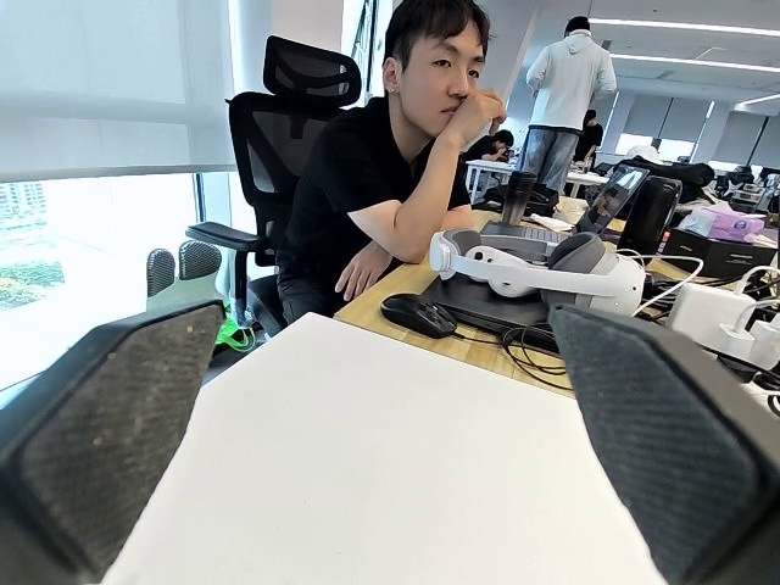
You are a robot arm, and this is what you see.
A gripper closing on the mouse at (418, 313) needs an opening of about 5 centimetres.
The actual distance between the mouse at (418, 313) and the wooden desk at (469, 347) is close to 8 centimetres.
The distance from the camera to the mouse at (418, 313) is 48 centimetres.
